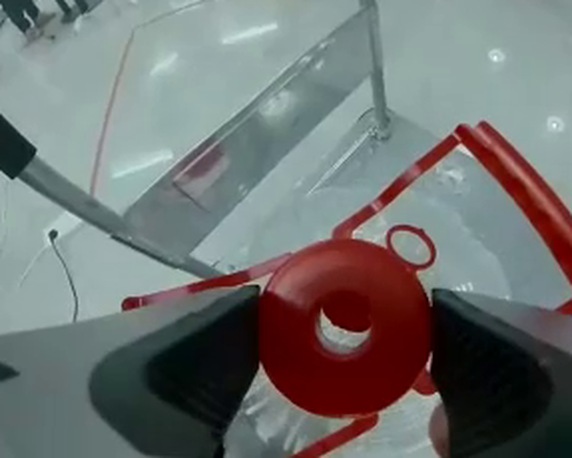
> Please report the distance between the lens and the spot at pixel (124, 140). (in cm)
about 119.0 cm
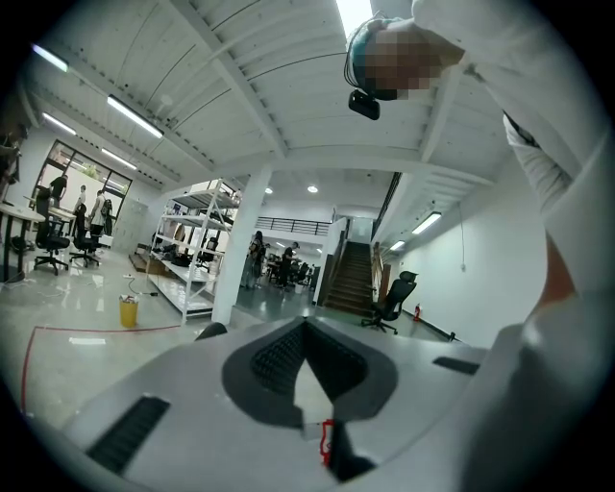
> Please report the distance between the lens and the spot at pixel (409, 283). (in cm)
about 178.8 cm
